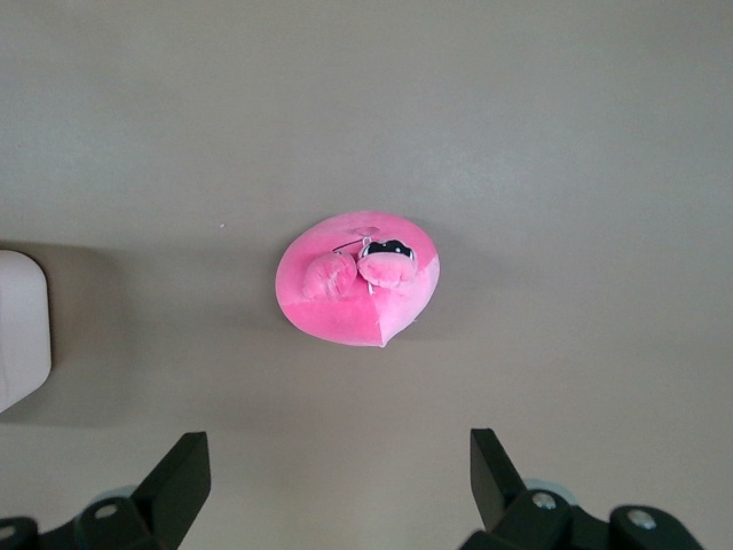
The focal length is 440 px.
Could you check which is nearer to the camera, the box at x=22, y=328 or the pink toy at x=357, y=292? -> The pink toy is nearer the lens.
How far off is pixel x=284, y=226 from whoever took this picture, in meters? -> Estimated at 0.563 m.
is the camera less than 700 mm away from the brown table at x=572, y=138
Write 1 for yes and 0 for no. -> 1
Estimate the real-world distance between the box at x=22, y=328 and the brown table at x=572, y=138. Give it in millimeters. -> Around 695 mm, point to point.
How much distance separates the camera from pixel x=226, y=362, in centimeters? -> Depth: 59.5 cm.
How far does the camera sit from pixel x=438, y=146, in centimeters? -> It's roughly 54.1 cm from the lens.
